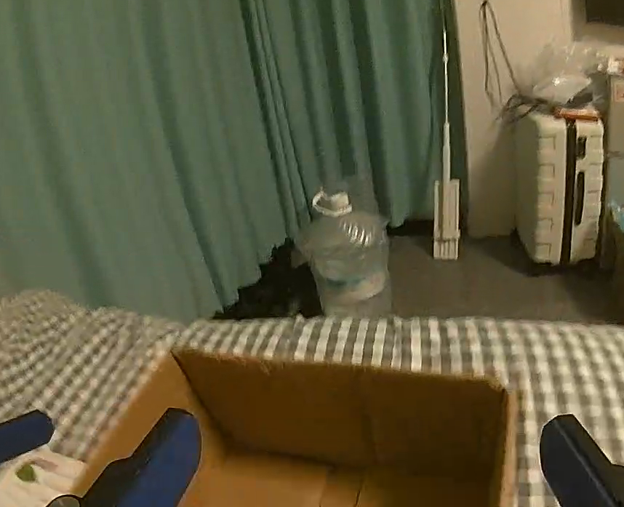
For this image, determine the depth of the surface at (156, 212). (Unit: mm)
Depth: 1321 mm.
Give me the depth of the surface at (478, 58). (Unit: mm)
It's 1673 mm away.
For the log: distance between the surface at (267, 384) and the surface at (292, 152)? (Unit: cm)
My estimate is 190.7 cm.
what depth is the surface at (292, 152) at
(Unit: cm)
Roughly 209.4 cm.
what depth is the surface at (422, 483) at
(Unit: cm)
Around 26.6 cm.
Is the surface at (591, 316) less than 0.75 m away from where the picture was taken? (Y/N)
N
